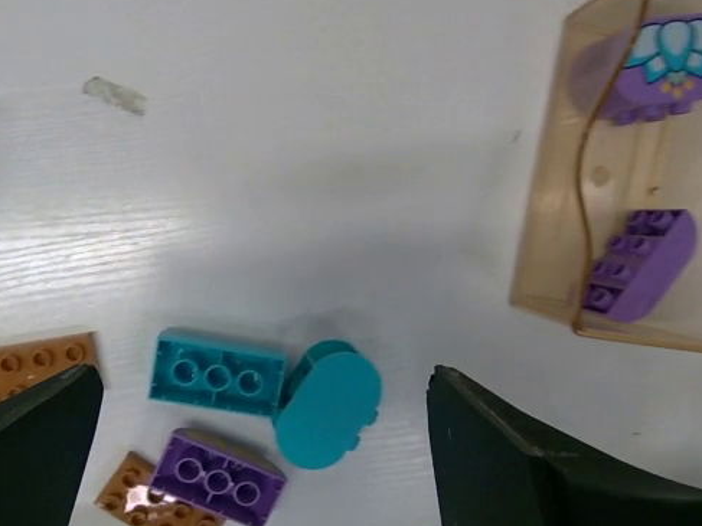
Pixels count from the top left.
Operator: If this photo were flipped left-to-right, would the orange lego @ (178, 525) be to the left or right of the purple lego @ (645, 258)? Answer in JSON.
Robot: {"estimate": "right"}
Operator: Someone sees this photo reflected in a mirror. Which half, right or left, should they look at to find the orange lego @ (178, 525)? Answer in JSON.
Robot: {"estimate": "right"}
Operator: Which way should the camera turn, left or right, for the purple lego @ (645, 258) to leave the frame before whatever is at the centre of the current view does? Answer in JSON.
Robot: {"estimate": "left"}
